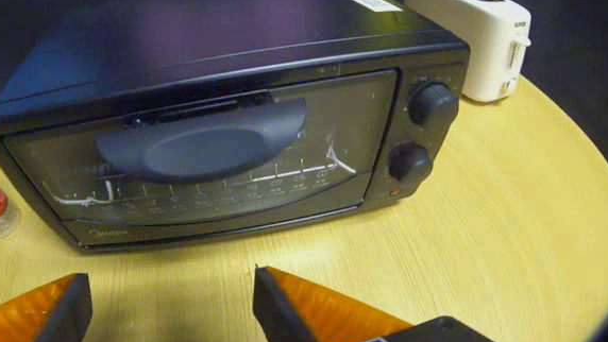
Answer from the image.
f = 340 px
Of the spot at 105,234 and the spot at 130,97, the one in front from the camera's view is the spot at 130,97.
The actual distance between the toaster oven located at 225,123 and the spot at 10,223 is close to 28.2 cm.
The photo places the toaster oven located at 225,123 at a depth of 15.8 cm.
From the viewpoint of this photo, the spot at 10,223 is 24.8 cm away.
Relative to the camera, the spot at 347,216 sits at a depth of 32.2 cm.
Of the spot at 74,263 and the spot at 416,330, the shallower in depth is the spot at 416,330.
